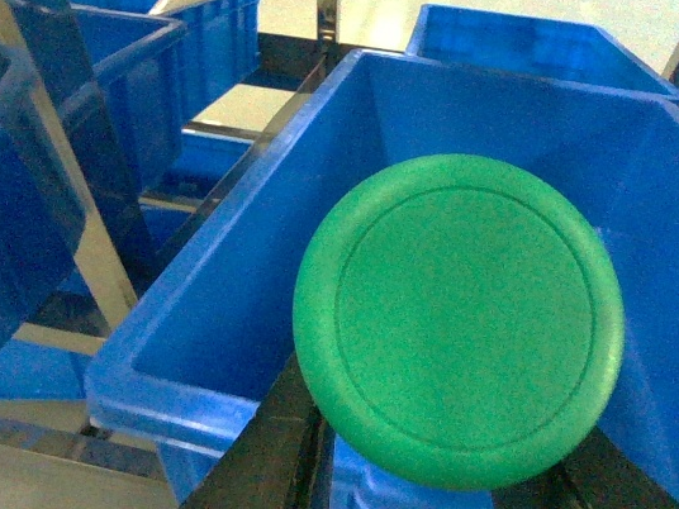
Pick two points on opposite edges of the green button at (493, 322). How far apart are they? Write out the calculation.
Real size ≈ 4.2 cm
Edge pixels: (293, 322), (623, 322)
Apparent size = 623 − 293 = 330 px
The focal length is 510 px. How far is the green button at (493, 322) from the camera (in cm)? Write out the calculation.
Distance = focal length × real size ÷ apparent size = 510 × 4.2 ÷ 330 = 6.5 cm
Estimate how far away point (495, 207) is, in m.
0.065
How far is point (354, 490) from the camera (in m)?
0.190
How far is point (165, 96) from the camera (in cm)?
59.6
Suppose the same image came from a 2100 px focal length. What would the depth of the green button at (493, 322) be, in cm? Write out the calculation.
Distance = focal length × real size ÷ apparent size = 2100 × 4.2 ÷ 330 = 26.7 cm
